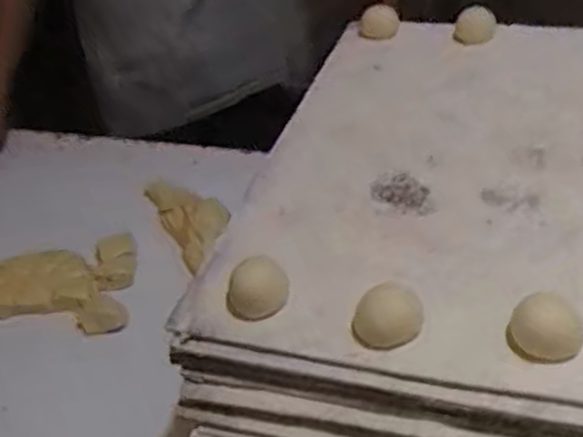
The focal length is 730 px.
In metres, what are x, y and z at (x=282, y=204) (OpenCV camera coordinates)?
(-0.008, -0.013, 0.657)

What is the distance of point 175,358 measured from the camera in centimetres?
56.0

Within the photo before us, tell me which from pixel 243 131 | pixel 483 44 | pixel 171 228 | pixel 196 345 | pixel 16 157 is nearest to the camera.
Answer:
pixel 196 345

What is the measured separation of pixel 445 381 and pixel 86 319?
0.520 metres

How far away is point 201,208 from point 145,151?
20.8cm

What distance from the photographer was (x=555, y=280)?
0.547 meters

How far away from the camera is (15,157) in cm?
123.0

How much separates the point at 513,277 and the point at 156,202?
615 millimetres

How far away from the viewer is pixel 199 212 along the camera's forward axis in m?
1.019

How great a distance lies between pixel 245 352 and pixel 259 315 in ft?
0.100

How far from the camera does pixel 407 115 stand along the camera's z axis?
75.0 centimetres

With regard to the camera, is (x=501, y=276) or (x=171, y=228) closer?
(x=501, y=276)

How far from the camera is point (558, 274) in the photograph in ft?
1.813

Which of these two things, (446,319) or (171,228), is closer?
(446,319)

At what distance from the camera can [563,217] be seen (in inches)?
24.06

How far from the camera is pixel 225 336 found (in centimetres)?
55.3

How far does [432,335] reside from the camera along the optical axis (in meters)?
0.527

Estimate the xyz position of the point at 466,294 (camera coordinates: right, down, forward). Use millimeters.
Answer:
(135, 58, 558)

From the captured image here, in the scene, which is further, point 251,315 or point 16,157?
point 16,157

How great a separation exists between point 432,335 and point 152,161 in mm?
762

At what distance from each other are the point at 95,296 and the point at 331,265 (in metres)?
0.400

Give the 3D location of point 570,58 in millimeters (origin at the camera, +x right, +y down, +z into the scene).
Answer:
(315, -180, 811)

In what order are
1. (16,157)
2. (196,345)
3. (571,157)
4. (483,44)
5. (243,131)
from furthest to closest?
(243,131), (16,157), (483,44), (571,157), (196,345)
